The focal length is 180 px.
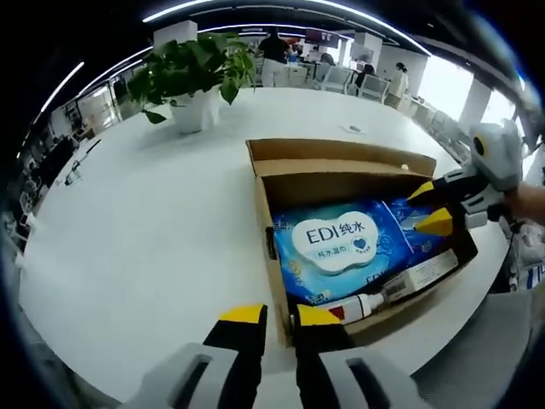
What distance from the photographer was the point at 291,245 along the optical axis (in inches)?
7.64

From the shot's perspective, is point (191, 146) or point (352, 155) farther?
point (191, 146)

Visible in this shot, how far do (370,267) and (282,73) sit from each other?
2807 mm

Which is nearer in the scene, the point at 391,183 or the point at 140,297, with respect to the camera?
the point at 140,297

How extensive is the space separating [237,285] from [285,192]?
0.397 ft

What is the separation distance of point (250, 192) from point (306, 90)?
2.822ft

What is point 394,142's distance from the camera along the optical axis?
481 millimetres

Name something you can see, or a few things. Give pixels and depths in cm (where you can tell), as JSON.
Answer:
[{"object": "brown shoe box", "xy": [341, 174], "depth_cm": 19.1}, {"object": "blue EDI wipes pack", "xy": [341, 244], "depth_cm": 19.4}, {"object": "round white table", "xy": [154, 212], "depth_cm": 25.2}, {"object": "potted plant", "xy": [195, 77]}, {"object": "white tube", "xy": [351, 308], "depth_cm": 15.8}]

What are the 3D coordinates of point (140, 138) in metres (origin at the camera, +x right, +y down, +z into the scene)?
(-0.489, -0.292, 0.428)

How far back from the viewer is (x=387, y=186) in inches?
8.64

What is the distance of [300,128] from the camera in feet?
1.47

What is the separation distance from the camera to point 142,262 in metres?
0.20

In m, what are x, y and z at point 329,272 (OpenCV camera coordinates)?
(0.050, 0.052, 0.177)

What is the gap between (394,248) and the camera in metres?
0.19

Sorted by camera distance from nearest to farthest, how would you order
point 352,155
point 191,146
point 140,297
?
point 140,297 → point 352,155 → point 191,146

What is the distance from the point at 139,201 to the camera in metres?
0.27

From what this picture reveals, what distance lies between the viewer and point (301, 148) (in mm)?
313

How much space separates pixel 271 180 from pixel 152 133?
0.57 meters
